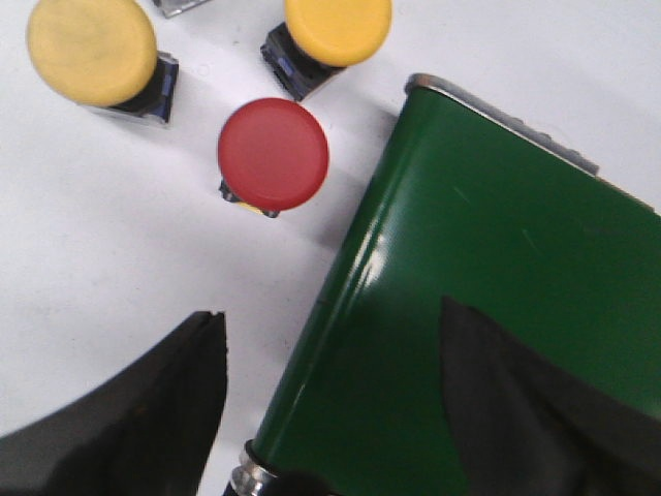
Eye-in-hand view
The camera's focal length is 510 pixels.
[request] What distance is pixel <565, 392> from the camera at? Reply in plain English.
[reply] Around 0.077m.
[request] Could you estimate how far pixel <214, 280> is from the camera? Reply in plain English.
[reply] 0.244m or so.
[request] Depth of the green conveyor belt at <496, 290> from the viewer? Reply in plain English.
[reply] Roughly 0.199m.
[request] Give me the range from the camera to the red button at <274, 154>. Reply in plain English.
[reply] I'd estimate 0.173m.
[request] Which one is farther, camera-wise: pixel <530, 408> or pixel <87, 143>? Reply in plain English.
[reply] Pixel <87, 143> is the farther one.
